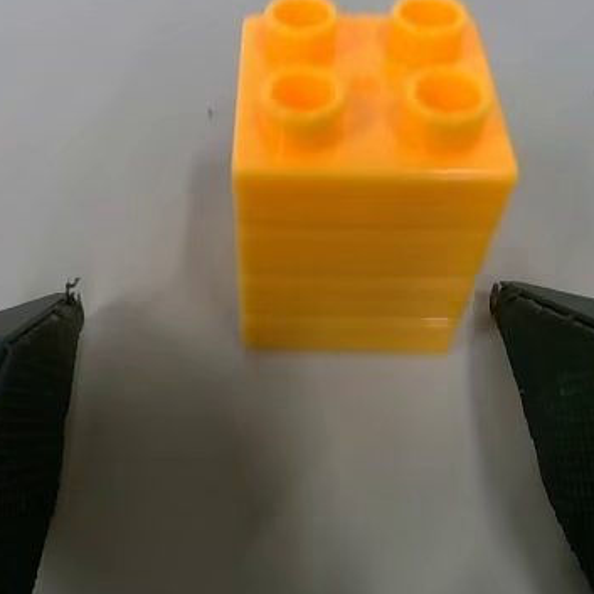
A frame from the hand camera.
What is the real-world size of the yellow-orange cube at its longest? approx. 4.7 centimeters
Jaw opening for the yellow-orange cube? approx. 3.1 centimeters
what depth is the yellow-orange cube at approx. 7.4 centimeters
